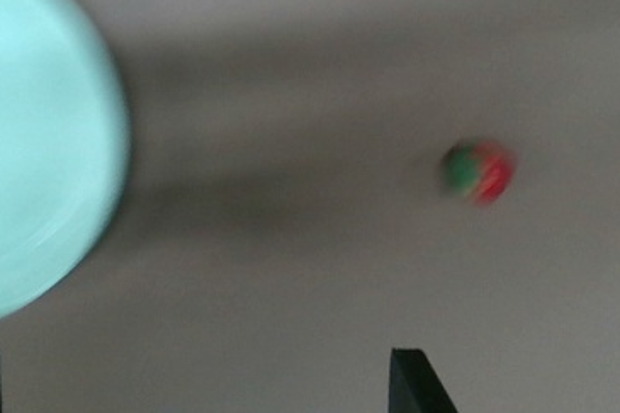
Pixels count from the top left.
At which pixel can you see a lone strawberry, and how far away, in cm? Answer in JSON.
=> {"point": [478, 174], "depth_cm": 35.6}
